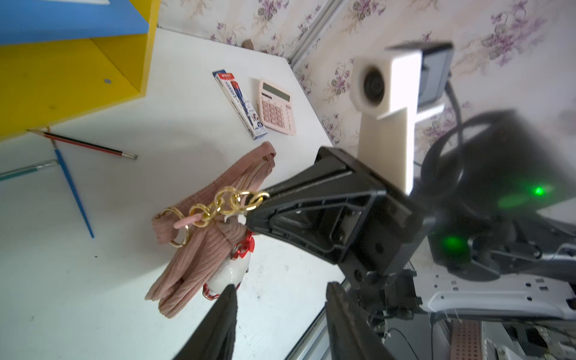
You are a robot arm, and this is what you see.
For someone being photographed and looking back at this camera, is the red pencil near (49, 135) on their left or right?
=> right
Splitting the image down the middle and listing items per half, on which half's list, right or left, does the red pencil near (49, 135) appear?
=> left
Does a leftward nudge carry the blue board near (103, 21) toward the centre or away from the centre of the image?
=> away from the centre
